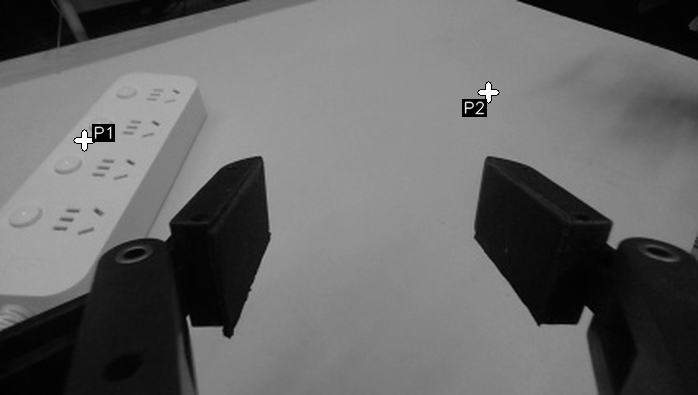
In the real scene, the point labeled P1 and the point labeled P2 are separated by 0.362 m, point to point.
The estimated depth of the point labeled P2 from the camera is 0.377 m.
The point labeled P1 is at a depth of 0.244 m.
